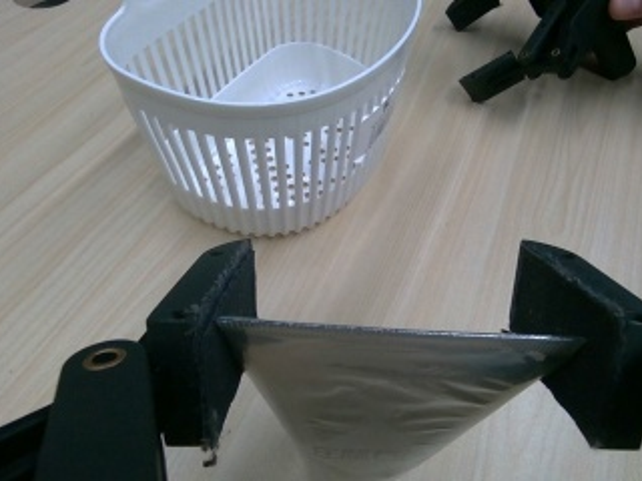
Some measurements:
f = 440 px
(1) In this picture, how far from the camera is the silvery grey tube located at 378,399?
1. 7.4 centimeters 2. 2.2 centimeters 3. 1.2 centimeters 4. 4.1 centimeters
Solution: 1. 7.4 centimeters
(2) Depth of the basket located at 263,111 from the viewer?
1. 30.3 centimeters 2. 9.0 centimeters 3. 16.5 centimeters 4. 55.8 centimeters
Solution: 3. 16.5 centimeters
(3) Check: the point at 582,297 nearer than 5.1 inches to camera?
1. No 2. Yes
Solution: 2. Yes
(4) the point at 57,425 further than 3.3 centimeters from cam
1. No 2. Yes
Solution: 2. Yes
